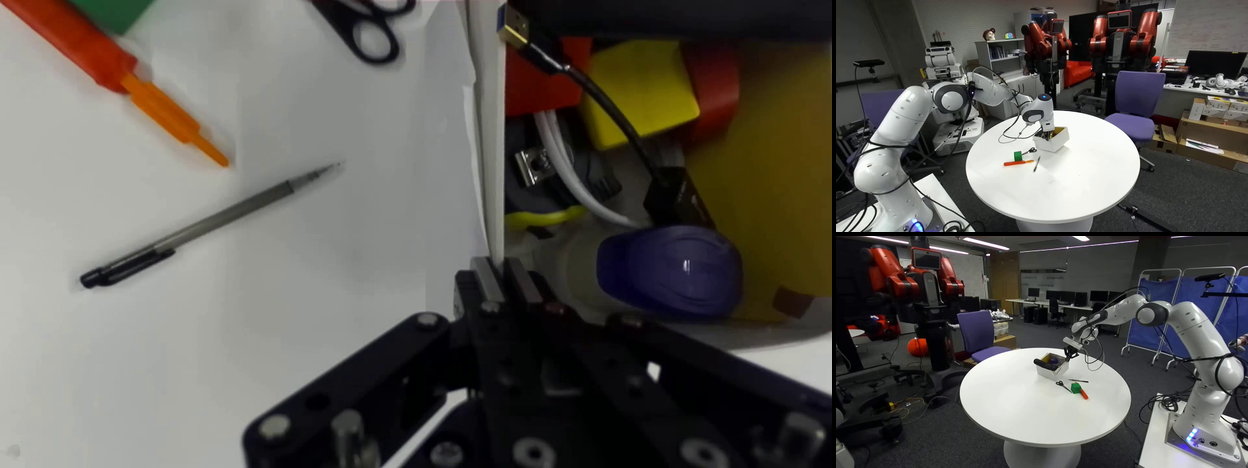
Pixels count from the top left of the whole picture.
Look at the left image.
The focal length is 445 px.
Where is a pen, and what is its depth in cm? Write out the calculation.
Pixel: (213, 221)
Edge pixels: (82, 286), (321, 175)
Span in the image = sqrt((321 - 82)**2 + (286 - 175)**2) = 264 px
True span ~ 14.0 cm
Depth = focal length * true span / span in the image = 445 * 14.0 / 264 = 23.6 cm
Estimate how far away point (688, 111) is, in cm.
23.1
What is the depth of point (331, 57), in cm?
25.4
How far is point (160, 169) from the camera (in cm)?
24.3
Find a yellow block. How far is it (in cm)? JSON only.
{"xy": [641, 91], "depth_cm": 23.1}
